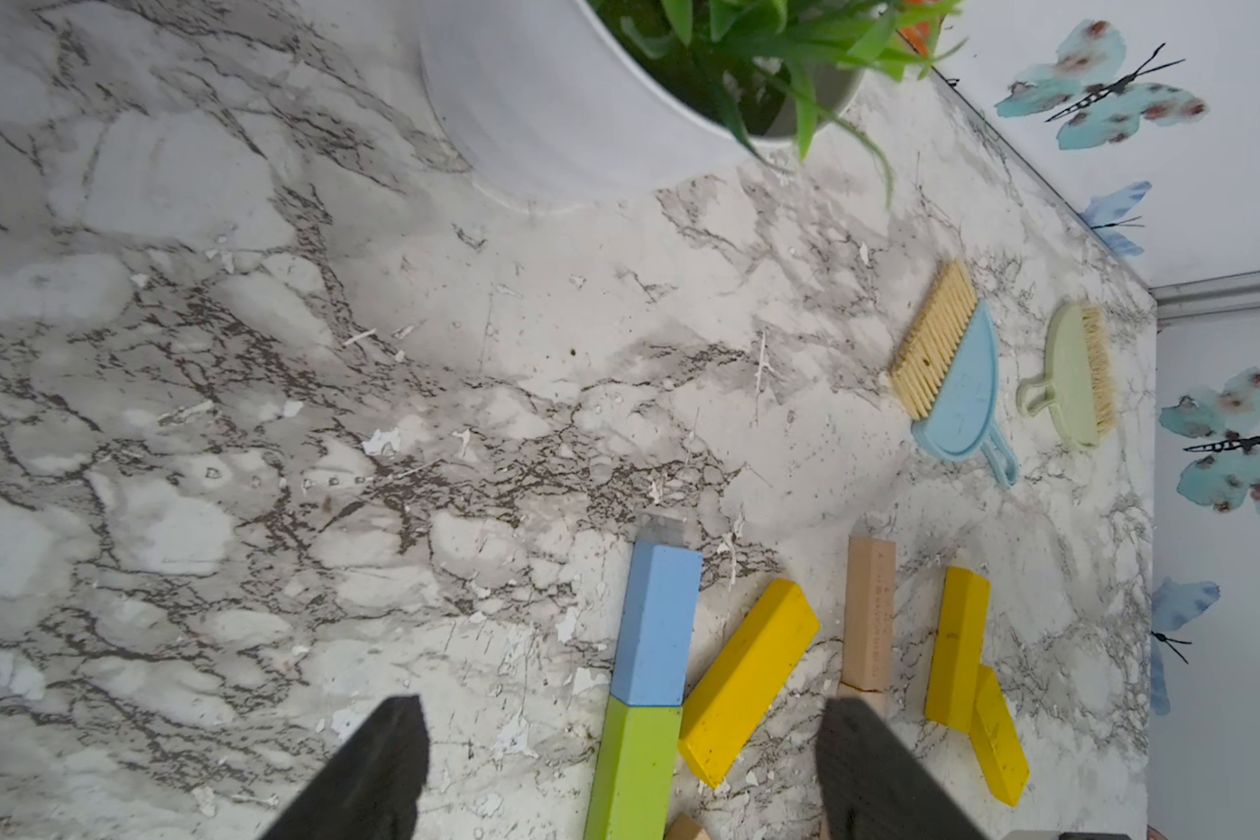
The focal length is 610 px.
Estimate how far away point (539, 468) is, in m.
0.245
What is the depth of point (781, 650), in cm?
29.6
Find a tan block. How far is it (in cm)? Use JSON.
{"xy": [871, 572], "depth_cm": 34.3}
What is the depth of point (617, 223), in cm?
27.3
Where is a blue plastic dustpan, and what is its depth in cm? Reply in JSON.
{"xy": [955, 429], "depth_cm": 41.7}
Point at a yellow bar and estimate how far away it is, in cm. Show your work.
Location: (739, 688)
Edges: (688, 765), (801, 590)
Apparent size = √((801 − 688)² + (765 − 590)²) = 208 px
Physical size ≈ 9.4 cm
Distance = focal length × physical size / apparent size = 610 × 9.4 / 208 = 27.6 cm
